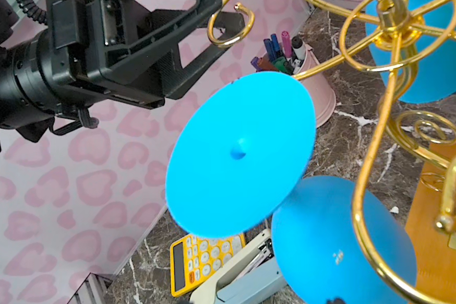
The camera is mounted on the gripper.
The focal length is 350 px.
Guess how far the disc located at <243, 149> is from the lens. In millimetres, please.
About 154 mm
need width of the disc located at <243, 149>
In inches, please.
About 2.9 in
